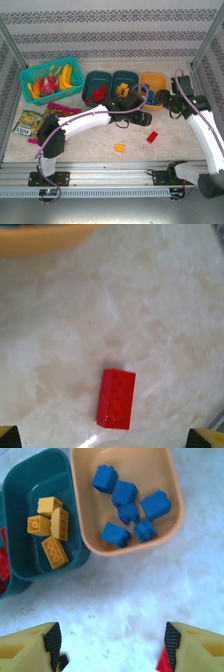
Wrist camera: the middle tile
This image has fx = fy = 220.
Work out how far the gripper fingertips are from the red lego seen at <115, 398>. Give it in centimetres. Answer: 15.1
